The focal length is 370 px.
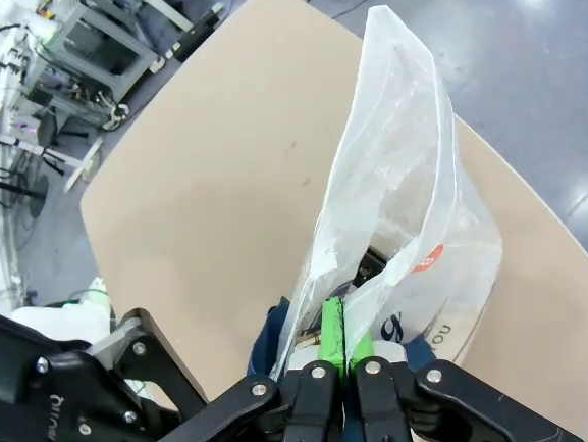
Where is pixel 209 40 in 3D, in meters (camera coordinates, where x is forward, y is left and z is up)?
(0.625, 0.160, 0.337)

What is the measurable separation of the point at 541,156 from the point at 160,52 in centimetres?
223.7

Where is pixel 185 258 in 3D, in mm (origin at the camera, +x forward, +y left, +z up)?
(541, 163, -56)

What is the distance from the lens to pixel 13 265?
2.733 meters

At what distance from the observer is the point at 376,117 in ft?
0.414

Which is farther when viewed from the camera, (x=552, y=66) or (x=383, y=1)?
(x=383, y=1)

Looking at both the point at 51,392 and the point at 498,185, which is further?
the point at 498,185

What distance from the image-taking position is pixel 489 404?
73mm

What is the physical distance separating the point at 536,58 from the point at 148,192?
145.2 centimetres

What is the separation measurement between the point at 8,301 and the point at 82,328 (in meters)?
2.819

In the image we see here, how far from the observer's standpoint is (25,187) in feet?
9.466

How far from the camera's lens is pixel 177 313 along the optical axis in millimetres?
527

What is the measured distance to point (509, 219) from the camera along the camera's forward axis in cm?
35.2

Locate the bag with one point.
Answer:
(407, 202)

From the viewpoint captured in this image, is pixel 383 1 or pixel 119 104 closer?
pixel 383 1

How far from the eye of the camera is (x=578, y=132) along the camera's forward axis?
103.2 centimetres

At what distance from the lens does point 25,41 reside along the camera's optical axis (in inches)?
65.82

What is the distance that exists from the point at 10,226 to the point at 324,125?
3.805 meters
